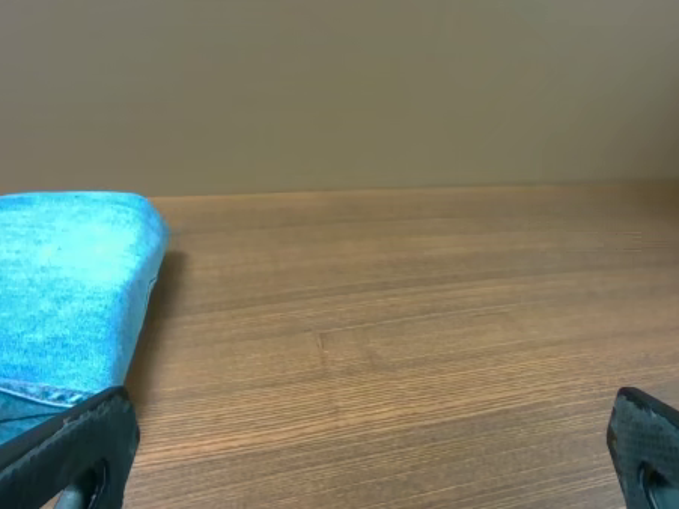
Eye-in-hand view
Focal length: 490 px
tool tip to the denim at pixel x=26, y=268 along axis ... 22.3 cm
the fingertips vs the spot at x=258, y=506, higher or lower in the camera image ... Higher
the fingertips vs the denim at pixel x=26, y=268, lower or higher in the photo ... Lower
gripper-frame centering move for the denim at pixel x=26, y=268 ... Left by 24.5 cm / down by 9.5 cm
